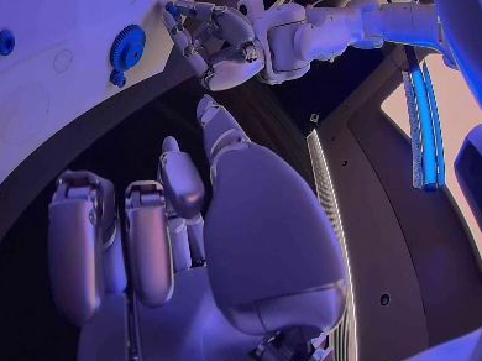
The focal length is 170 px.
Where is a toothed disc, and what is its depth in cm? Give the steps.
Pixel: (129, 45)
Endpoints: (117, 70), (138, 28)
Apparent size = √((138 − 117)² + (70 − 28)²) = 47 px
Actual size ≈ 5.7 cm
Distance = focal length × actual size / apparent size = 170 × 5.7 / 47 = 20.6 cm
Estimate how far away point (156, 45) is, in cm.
27.5
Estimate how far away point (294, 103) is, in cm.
257.5
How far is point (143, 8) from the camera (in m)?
0.181
